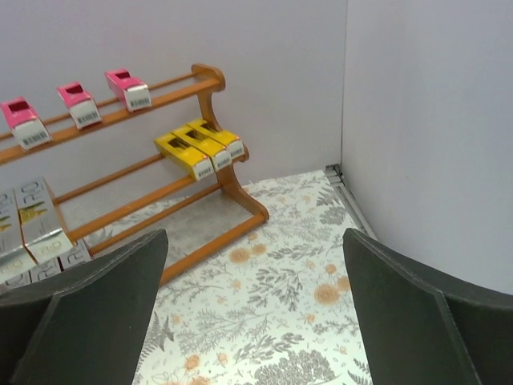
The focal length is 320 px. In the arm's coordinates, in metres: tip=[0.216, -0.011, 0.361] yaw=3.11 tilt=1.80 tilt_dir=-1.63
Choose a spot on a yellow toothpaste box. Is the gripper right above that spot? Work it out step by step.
Yellow toothpaste box: at (212, 148)
Where the gripper would land: below the image
Gap right in the image ≈ -0.100 m
Gap up in the image ≈ 0.392 m
Image right, in the arm's axes = (cos(yaw), sin(yaw)) = (cos(3.11), sin(3.11)) = (-1.000, 0.032)
Image up, in the arm's axes = (-sin(yaw), cos(yaw)) = (-0.032, -1.000)
Move = gap right × image right + gap up × image up = -0.100 × (-1.000, 0.032) + 0.392 × (-0.032, -1.000) = (0.087, -0.395) m
Target = tip + move = (0.216, -0.011) + (0.087, -0.395) = (0.303, -0.406) m
Distance to move = √(0.087² + (-0.395)²) = 0.404 m
Lined up (within 0.02 m)? 0.404 ≥ 0.02, so no
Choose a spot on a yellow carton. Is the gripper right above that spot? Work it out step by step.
Yellow carton: at (189, 158)
Where the gripper would land: below the image
Gap right in the image ≈ -0.140 m
Gap up in the image ≈ 0.369 m
Image right, in the arm's axes = (cos(yaw), sin(yaw)) = (cos(3.11), sin(3.11)) = (-1.000, 0.032)
Image up, in the arm's axes = (-sin(yaw), cos(yaw)) = (-0.032, -1.000)
Move = gap right × image right + gap up × image up = -0.140 × (-1.000, 0.032) + 0.369 × (-0.032, -1.000) = (0.128, -0.373) m
Target = tip + move = (0.216, -0.011) + (0.128, -0.373) = (0.344, -0.384) m
Distance to move = √(0.128² + (-0.373)²) = 0.394 m
Lined up (within 0.02 m)? 0.394 ≥ 0.02, so no
